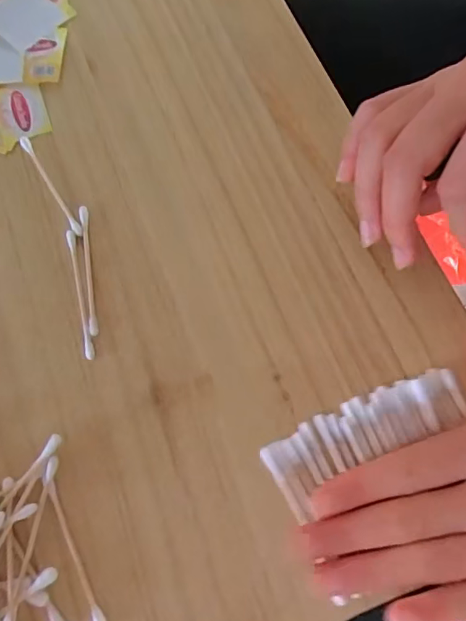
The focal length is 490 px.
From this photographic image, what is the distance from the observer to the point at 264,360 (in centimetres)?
24.0

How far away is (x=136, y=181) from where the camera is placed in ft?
0.889

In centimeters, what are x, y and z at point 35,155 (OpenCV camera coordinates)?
(-11.2, -8.8, 27.8)

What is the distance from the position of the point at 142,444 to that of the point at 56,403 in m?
0.047

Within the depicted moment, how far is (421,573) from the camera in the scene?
196mm

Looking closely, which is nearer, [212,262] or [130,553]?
[130,553]

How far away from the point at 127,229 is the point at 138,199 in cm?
1.9

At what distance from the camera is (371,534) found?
0.668 feet

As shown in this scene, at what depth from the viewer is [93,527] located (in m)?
0.220

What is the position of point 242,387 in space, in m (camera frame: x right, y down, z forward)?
(0.005, 0.037, 0.236)

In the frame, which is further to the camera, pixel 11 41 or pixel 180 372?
pixel 11 41

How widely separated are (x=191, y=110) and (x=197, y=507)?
21.6cm

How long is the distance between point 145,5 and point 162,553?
1.044ft

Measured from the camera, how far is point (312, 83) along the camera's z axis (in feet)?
0.933

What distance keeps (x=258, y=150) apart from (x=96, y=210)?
95 mm

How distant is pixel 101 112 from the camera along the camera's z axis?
287mm

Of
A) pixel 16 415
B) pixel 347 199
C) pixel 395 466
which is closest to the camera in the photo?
pixel 395 466

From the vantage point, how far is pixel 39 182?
0.274 metres

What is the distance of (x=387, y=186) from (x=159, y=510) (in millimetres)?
177

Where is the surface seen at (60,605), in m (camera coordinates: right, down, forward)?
(-0.075, 0.128, 0.210)

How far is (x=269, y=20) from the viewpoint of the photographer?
30.1 cm

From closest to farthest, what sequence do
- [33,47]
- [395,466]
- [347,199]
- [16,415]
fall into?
[395,466]
[16,415]
[347,199]
[33,47]

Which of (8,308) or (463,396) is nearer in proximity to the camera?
(463,396)
